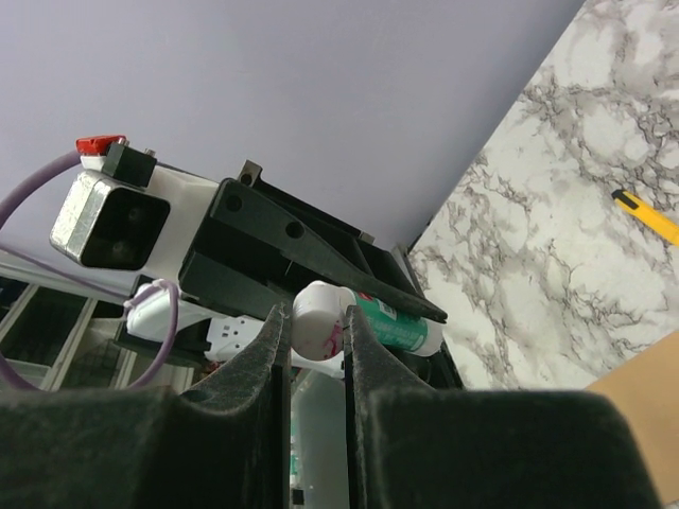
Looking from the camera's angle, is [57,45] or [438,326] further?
[57,45]

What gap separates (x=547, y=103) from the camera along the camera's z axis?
594 millimetres

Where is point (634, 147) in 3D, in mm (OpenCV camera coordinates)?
(322, -121, 453)

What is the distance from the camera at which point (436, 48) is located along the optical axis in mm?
646

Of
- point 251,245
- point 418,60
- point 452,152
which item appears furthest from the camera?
point 452,152

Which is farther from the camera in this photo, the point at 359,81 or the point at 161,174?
the point at 359,81

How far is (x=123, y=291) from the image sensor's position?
2.680 feet

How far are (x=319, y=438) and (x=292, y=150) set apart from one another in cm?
61.7

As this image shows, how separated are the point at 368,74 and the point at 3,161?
1.979ft

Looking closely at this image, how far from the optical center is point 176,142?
26.84 inches

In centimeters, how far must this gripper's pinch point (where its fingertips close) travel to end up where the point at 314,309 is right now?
1.4

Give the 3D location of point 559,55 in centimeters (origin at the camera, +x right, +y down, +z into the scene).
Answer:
(31.7, -29.5, 60.1)

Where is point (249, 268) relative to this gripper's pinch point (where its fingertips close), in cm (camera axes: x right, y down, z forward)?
(-4.2, -1.4, 6.7)

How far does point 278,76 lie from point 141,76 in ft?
0.668

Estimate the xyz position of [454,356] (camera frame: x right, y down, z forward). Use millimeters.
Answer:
(165, 146, 611)

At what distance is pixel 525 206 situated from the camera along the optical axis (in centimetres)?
57.4

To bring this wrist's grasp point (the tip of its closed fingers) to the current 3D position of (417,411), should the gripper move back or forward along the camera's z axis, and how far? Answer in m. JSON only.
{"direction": "back", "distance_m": 0.111}

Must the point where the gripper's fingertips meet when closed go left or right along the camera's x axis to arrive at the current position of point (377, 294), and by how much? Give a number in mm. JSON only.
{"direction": "right", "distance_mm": 21}

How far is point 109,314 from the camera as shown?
259.9 cm

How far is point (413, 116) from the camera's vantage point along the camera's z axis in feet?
2.315

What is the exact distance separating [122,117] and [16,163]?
19.7cm

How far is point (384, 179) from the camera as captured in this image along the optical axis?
771 millimetres

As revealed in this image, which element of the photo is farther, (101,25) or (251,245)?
(101,25)

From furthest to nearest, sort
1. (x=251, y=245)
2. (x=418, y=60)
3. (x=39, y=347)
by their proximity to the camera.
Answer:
(x=39, y=347) > (x=418, y=60) > (x=251, y=245)

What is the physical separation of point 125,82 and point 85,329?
7.413 feet

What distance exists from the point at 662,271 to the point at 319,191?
0.531m

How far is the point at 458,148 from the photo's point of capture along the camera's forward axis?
75.1 centimetres
